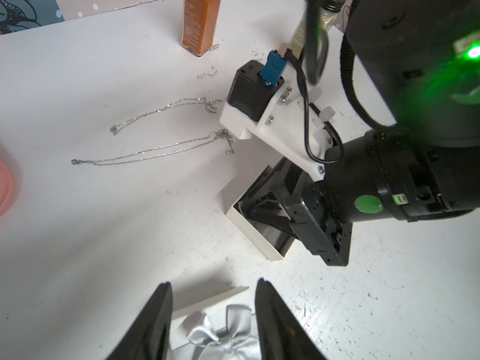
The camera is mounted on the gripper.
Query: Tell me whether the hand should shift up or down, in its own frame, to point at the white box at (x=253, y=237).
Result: down
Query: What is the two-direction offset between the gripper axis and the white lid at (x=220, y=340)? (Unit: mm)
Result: right: 5 millimeters / down: 84 millimeters
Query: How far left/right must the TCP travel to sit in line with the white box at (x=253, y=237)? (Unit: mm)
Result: right: 45 millimeters
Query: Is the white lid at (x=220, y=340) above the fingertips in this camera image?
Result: no
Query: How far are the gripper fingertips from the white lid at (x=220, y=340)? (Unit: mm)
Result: 87 millimeters
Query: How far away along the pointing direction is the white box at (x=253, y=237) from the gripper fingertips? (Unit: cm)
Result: 11.1 centimeters
